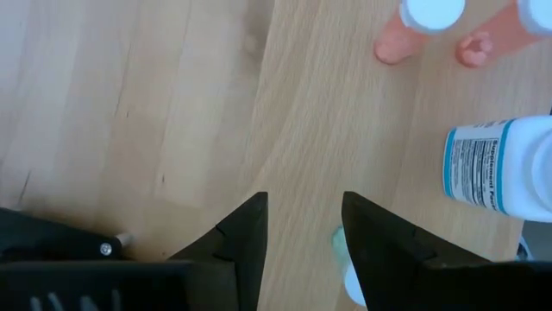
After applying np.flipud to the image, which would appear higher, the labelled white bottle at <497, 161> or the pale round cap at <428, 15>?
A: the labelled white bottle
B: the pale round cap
A
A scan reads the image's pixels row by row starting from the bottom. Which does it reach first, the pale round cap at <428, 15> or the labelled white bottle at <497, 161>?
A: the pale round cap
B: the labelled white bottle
B
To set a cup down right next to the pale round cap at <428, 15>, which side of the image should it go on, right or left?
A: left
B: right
B
